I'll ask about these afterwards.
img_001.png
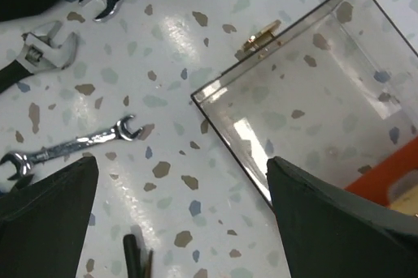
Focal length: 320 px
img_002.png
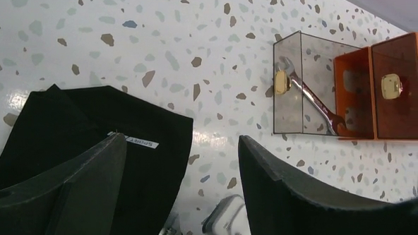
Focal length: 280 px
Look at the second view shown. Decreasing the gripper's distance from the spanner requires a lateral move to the right.
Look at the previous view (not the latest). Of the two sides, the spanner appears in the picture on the left.
